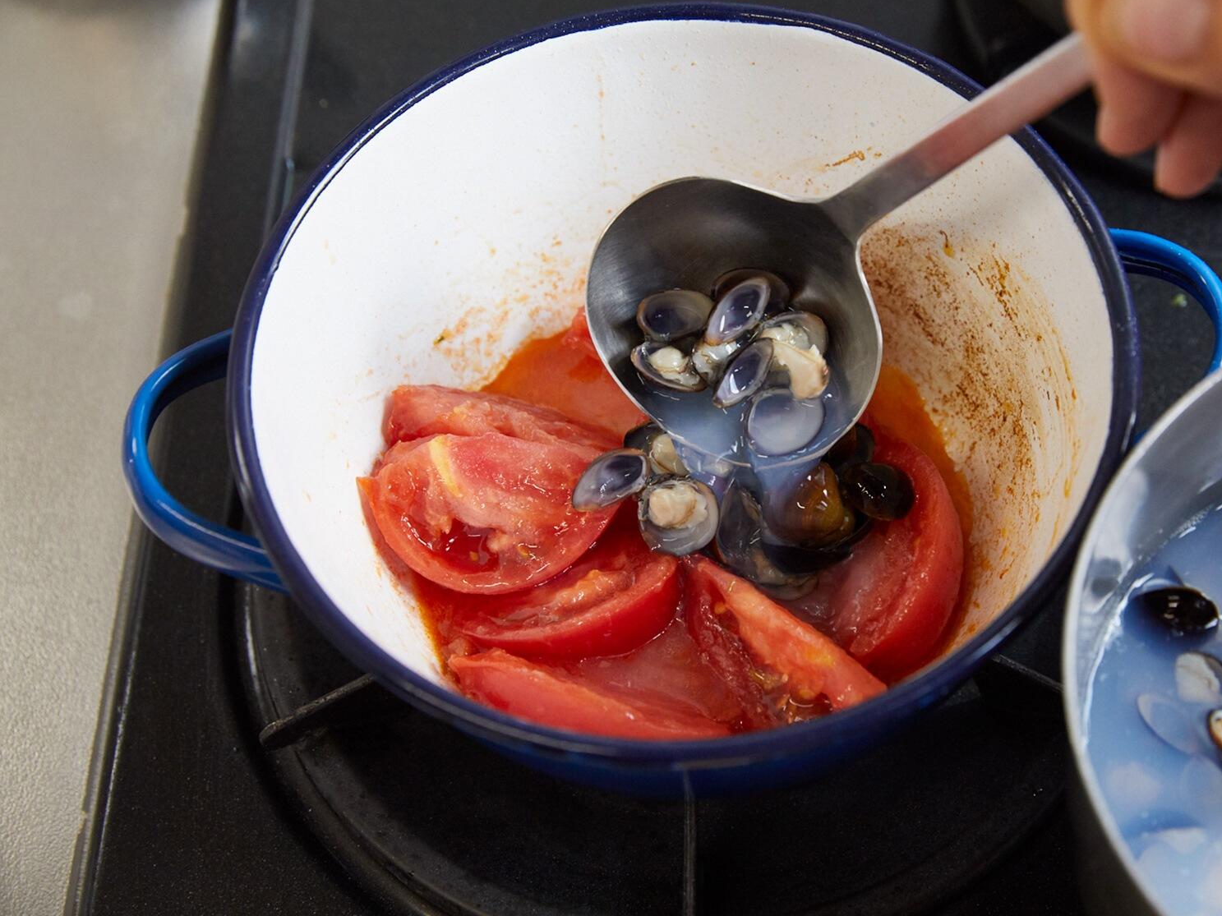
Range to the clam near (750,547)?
I'd estimate 415 mm.
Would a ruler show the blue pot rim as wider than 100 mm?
Yes.
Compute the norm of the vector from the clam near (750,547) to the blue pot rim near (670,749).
That's roughly 99 mm.
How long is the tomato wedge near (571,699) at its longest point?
Probably 67 mm.
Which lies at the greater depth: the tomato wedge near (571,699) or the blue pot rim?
The tomato wedge is the farther one.
